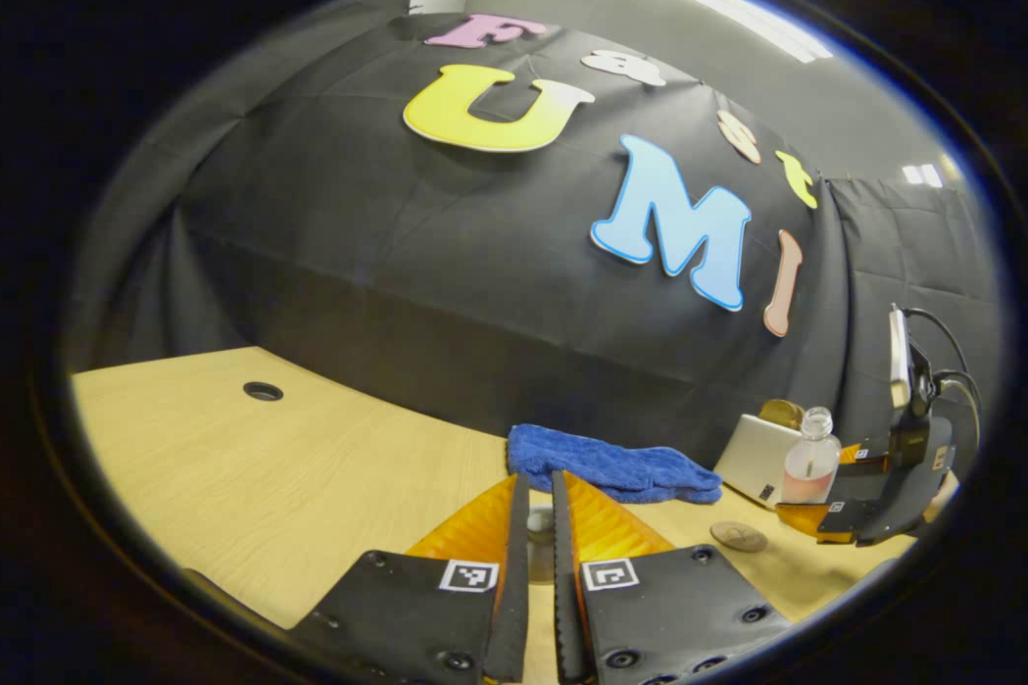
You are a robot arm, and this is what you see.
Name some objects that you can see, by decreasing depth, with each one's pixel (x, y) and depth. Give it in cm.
1. blue letter M: [653, 182], 50.6 cm
2. blue towel: [653, 474], 39.2 cm
3. round wooden coaster: [736, 535], 25.9 cm

